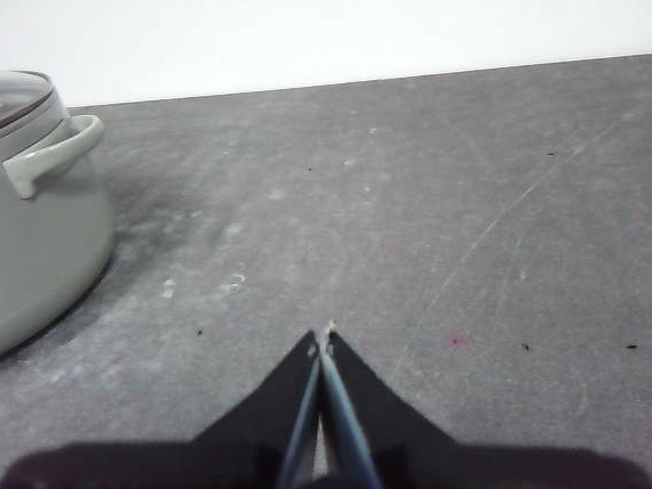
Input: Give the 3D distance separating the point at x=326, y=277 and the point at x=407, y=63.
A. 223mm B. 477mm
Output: B.
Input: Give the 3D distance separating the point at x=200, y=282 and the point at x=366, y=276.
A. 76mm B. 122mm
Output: B.
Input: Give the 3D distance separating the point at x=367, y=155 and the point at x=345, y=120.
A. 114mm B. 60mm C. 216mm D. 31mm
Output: A.
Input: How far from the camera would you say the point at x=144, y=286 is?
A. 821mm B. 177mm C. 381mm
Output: C.
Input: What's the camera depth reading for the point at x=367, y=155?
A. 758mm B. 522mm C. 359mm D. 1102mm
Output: B.
